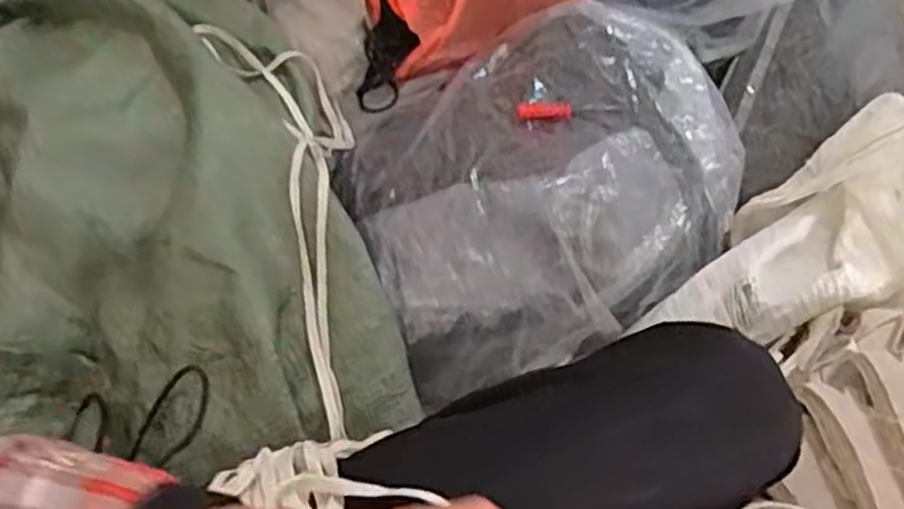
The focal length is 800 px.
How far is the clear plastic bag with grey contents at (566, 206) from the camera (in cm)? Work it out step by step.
Endpoints: (379, 276), (725, 102)
Real size ~ 35.7 cm
Size in pixels = sqrt((725 - 379)**2 + (276 - 102)**2) = 387 px
Depth = focal length * real size / size in pixels = 800 * 35.7 / 387 = 73.8 cm
